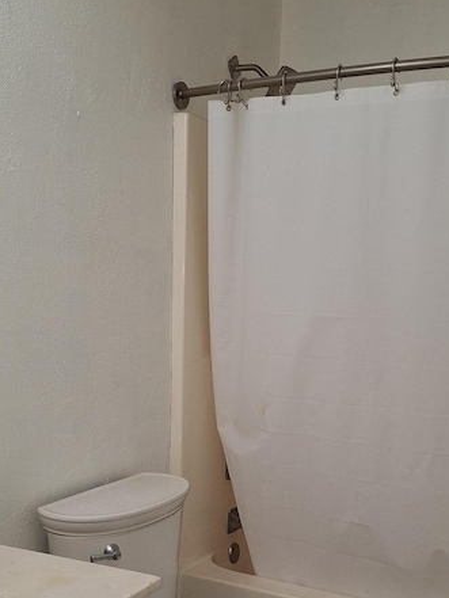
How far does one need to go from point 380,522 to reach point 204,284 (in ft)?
2.83

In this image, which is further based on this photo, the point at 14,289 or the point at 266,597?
the point at 266,597

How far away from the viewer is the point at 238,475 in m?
2.29

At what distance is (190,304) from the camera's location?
7.65 feet

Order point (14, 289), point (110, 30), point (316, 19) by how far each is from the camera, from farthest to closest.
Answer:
point (316, 19) > point (110, 30) > point (14, 289)

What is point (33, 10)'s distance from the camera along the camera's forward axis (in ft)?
5.74

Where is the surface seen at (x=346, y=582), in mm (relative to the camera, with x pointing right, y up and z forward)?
(346, -802, 2174)

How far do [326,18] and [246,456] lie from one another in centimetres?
153

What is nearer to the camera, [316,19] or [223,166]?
[223,166]

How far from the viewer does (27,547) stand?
1717 millimetres

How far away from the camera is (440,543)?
2.04 metres

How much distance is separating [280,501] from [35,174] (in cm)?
112

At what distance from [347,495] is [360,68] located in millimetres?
1107

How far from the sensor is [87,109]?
6.29ft

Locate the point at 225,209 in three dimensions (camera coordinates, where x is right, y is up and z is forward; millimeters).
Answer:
(4, 245, 2268)

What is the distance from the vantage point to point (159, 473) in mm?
2103

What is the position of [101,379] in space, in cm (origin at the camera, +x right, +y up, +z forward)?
(-31, -20, 198)

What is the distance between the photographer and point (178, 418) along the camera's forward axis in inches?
89.9

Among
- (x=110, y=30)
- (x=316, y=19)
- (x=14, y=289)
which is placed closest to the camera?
(x=14, y=289)

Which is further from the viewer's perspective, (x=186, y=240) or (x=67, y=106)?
(x=186, y=240)

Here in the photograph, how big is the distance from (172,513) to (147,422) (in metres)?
0.37

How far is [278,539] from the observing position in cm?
225

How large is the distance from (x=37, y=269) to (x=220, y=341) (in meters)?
0.69
